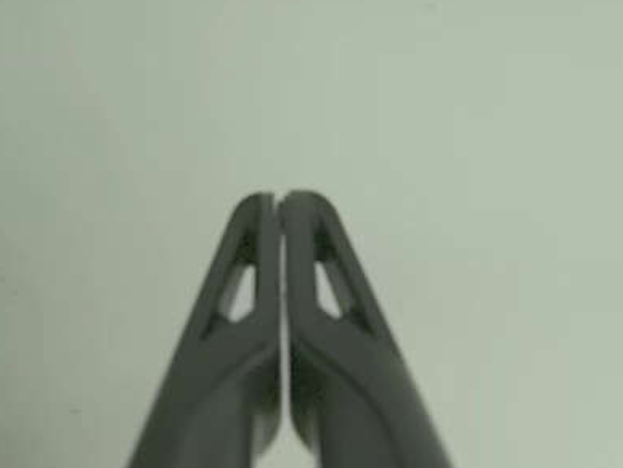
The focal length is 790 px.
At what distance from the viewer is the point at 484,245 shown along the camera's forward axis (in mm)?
768

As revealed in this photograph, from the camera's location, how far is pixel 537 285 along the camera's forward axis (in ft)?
2.613

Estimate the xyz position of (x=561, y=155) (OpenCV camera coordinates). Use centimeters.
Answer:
(22.3, -7.2, 71.1)

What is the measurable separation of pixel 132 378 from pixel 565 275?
1.527ft

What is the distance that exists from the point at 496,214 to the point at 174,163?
304 mm

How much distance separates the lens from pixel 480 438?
92.2 cm

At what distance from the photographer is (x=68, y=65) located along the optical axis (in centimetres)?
64.9

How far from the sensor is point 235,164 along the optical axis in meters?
0.711

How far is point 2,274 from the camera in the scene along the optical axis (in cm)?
78.2

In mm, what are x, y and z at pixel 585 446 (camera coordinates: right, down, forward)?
(310, 238, 933)

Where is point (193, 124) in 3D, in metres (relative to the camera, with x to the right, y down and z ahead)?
(-0.104, -0.097, 0.686)

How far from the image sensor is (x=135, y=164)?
0.709 metres

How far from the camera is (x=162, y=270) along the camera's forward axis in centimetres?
78.2

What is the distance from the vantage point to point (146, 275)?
78.4cm
